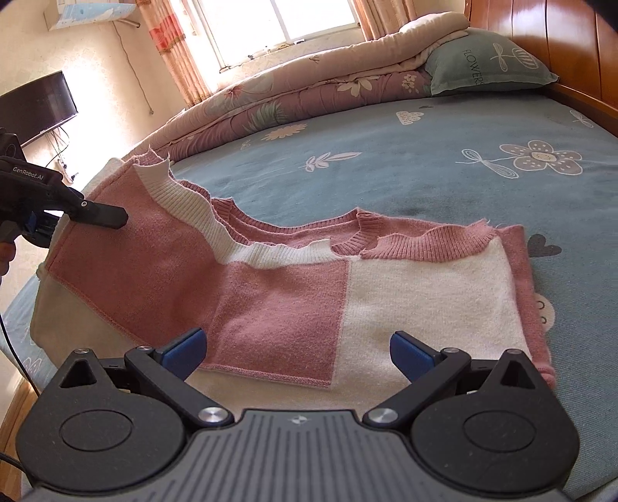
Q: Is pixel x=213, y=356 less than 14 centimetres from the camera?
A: Nope
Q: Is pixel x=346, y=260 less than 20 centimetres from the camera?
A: Nope
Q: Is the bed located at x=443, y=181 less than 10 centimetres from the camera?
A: Nope
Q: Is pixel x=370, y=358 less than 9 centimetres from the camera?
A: Nope
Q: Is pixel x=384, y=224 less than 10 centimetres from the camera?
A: Nope
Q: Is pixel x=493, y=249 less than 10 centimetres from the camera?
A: Nope
